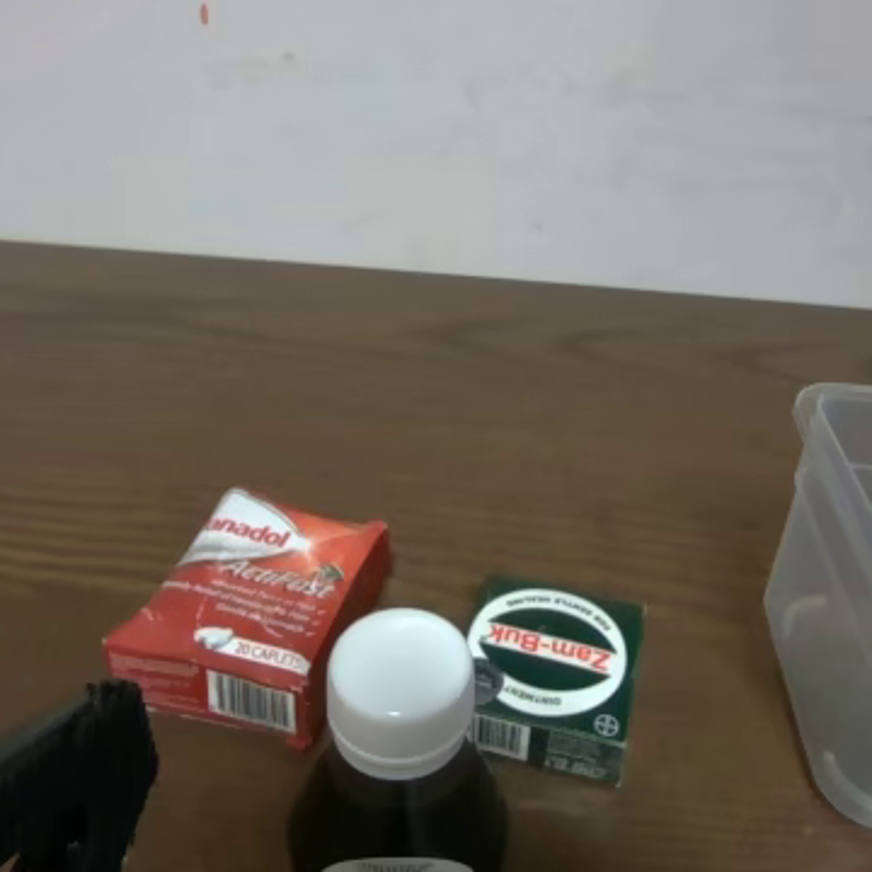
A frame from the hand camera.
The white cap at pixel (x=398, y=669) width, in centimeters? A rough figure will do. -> 3 cm
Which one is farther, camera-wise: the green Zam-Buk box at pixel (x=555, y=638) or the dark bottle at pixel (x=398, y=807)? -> The green Zam-Buk box
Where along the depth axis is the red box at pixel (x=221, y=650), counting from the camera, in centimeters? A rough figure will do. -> 25 cm
